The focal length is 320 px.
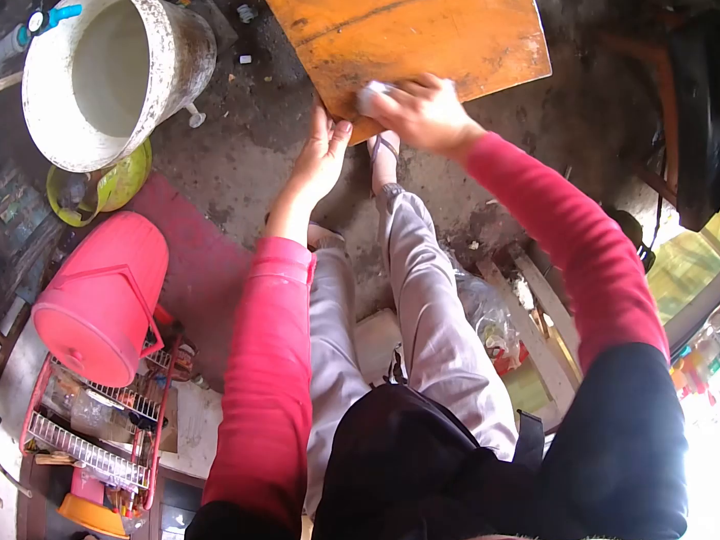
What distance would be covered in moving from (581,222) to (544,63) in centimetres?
24.2

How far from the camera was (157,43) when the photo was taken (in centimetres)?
26.6

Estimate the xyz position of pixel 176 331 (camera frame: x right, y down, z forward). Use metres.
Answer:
(-0.715, 0.247, 1.077)

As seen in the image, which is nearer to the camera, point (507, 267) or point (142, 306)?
point (142, 306)

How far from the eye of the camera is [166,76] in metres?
0.311

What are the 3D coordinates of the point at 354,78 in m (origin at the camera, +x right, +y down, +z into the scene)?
(-0.008, -0.219, 0.316)

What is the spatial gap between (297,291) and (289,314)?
0.088 ft

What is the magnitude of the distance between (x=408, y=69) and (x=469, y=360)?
428mm

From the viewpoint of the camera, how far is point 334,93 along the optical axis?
32.6cm

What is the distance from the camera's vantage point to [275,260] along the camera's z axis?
31.8cm

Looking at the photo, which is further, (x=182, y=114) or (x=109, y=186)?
(x=182, y=114)

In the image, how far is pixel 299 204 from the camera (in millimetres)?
346

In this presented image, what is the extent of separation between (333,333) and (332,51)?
1.560 feet

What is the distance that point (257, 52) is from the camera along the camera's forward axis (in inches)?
23.89

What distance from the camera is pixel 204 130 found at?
2.342 ft

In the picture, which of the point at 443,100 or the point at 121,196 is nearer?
the point at 443,100

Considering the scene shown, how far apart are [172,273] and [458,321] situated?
943mm

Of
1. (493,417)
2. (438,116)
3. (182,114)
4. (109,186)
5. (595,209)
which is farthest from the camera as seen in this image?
(182,114)

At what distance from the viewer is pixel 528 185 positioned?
0.279 meters

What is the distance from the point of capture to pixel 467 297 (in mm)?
961

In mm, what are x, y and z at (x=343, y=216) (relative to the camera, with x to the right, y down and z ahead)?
(-50, -162, 958)

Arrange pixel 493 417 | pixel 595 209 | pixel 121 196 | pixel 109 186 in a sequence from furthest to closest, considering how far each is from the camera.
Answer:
pixel 121 196 → pixel 109 186 → pixel 493 417 → pixel 595 209

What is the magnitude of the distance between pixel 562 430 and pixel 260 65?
2.873 feet
